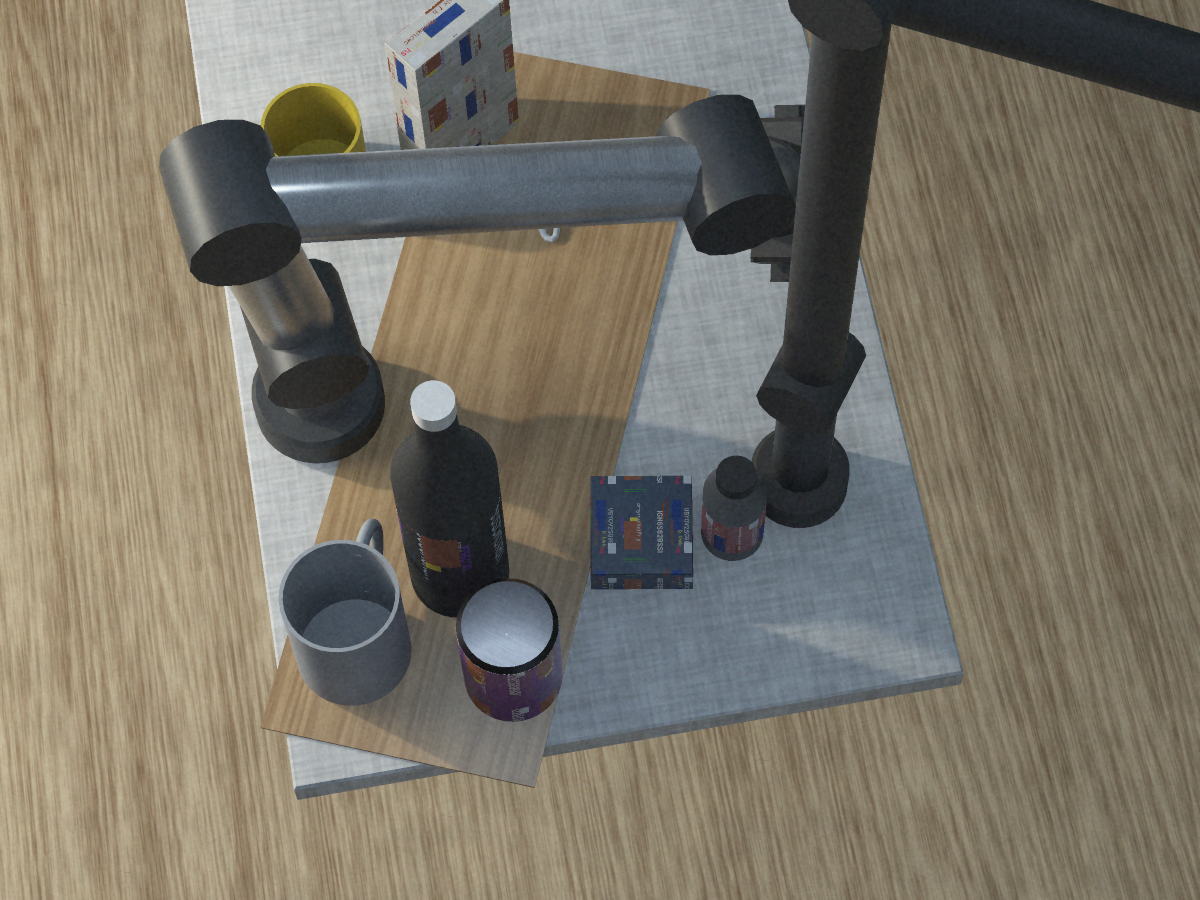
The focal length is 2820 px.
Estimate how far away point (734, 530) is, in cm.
211.0
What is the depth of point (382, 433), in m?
2.211
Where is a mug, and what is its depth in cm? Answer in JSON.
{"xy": [346, 614], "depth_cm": 214.3}
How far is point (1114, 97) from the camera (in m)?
3.289
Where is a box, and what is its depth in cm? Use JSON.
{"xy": [641, 532], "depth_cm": 214.0}
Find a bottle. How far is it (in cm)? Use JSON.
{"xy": [733, 509], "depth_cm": 208.8}
